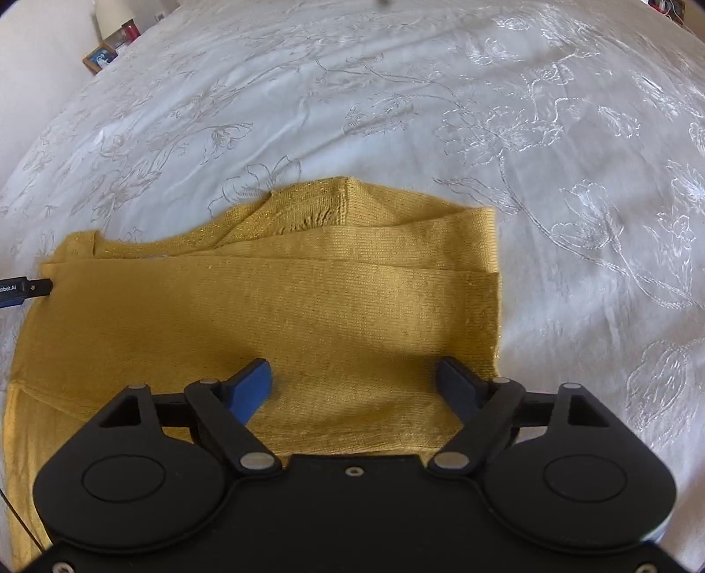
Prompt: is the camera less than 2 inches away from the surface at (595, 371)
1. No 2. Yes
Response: 1

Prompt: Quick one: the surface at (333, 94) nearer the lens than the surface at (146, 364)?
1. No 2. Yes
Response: 1

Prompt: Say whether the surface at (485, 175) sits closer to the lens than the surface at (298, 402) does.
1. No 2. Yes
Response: 1

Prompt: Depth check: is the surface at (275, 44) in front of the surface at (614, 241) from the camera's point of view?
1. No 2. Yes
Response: 1

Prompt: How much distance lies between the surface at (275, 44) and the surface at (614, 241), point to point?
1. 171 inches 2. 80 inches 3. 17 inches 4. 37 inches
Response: 3

